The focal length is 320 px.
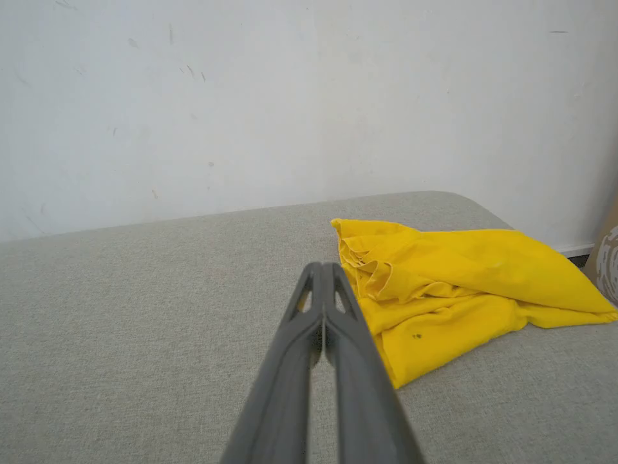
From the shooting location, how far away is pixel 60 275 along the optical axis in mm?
378

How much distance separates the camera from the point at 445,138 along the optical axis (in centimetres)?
63.0

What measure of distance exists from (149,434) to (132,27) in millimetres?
576

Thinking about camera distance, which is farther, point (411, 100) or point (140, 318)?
point (411, 100)

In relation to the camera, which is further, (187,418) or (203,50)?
(203,50)

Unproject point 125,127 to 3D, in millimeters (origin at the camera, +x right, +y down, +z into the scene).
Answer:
(-330, -188, 583)

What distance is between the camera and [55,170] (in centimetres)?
61.0

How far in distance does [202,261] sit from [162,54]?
0.39 m

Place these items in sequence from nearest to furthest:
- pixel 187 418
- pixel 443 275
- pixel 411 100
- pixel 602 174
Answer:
pixel 187 418 → pixel 443 275 → pixel 411 100 → pixel 602 174

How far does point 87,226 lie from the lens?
671 millimetres

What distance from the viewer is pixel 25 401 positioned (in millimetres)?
240

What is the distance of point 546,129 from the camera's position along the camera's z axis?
24.92 inches

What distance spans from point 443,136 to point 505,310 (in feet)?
1.54

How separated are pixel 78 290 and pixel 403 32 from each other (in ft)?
1.99

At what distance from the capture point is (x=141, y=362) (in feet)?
0.85

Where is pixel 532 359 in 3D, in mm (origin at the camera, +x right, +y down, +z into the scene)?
(173, 99, 234)

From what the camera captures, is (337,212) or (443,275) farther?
(337,212)

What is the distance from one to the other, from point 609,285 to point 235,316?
88.1 centimetres

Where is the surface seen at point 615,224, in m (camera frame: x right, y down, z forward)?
(0.701, -0.017, 0.673)

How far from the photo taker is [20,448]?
213 millimetres

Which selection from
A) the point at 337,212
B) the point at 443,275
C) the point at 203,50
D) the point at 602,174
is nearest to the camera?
the point at 443,275

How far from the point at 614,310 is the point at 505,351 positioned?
12.2cm

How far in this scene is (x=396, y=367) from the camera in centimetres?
22.2
